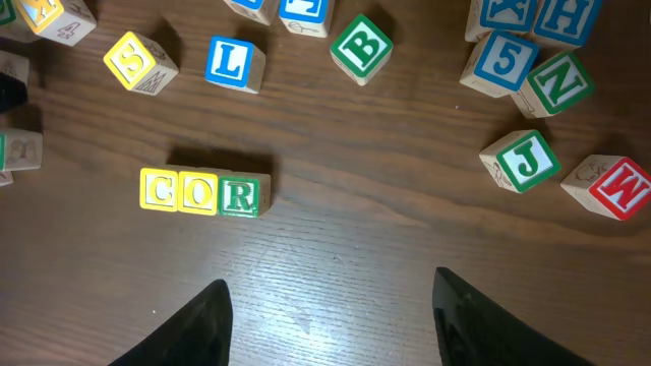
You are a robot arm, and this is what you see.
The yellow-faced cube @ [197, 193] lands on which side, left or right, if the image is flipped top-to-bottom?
left
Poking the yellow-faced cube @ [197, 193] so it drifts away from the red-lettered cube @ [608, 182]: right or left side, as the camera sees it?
right
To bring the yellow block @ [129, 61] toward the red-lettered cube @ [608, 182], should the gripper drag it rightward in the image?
yes
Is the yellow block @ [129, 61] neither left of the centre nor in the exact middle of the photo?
no
